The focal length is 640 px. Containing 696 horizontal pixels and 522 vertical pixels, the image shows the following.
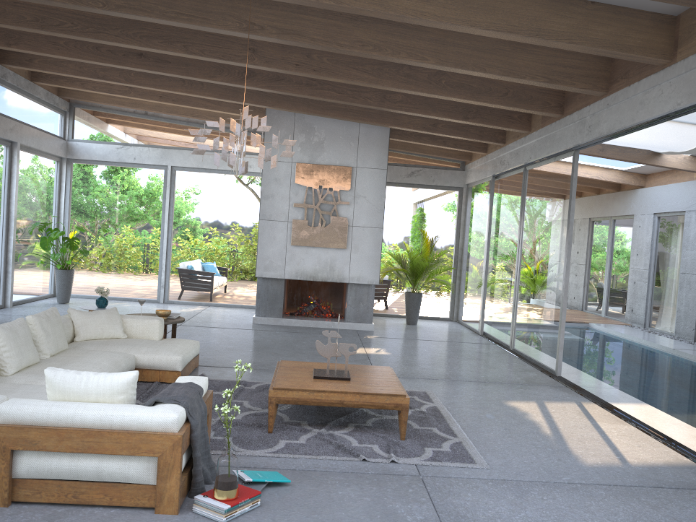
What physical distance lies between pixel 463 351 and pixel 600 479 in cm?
487

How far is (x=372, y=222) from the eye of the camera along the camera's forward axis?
34.7 ft

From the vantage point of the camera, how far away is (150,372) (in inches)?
236

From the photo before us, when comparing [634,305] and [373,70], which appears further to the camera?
[634,305]

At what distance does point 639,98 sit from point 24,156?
31.3 ft

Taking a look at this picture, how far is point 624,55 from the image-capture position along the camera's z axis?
5342 mm

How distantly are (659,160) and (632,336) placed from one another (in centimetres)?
333

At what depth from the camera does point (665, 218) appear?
13.3 metres

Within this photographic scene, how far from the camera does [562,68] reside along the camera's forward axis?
647 centimetres

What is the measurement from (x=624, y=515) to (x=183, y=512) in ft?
8.16

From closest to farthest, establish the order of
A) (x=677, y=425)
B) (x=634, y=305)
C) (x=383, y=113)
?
(x=677, y=425), (x=383, y=113), (x=634, y=305)

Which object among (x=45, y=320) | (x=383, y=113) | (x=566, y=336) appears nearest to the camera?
(x=45, y=320)

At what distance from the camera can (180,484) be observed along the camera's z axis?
3292mm

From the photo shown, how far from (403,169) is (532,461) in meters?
8.76

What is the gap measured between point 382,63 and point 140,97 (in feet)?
16.6

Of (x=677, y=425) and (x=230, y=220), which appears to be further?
(x=230, y=220)

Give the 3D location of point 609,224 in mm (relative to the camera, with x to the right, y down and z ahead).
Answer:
(6438, -908, 15792)

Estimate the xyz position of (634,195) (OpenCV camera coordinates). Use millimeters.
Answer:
(6511, -1490, 14530)

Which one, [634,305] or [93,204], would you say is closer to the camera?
[93,204]

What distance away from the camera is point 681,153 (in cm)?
1087

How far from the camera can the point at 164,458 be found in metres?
3.28

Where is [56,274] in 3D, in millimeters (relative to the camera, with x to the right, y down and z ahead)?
(-5135, 242, 11291)

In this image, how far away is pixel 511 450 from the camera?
4.75 metres
